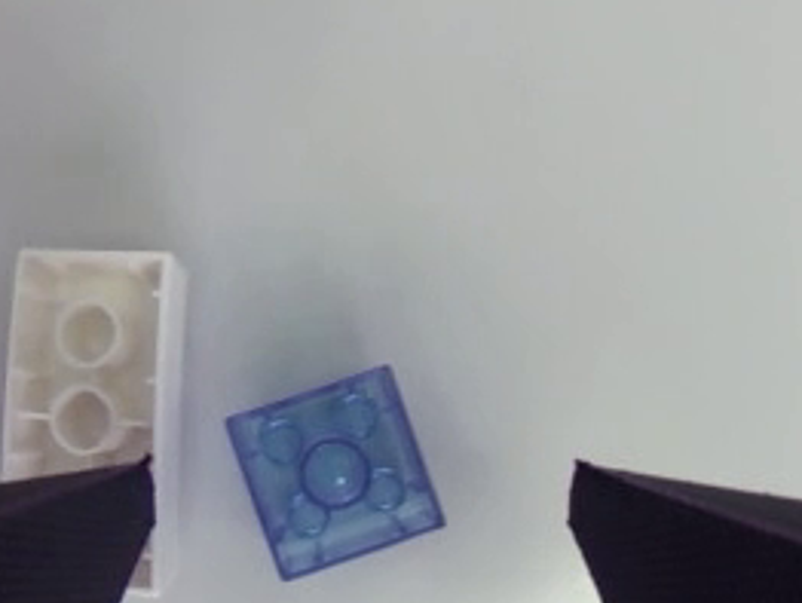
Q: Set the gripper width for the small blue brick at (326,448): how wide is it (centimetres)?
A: 3.1 cm
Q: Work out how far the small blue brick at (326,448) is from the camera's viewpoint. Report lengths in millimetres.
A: 125 mm
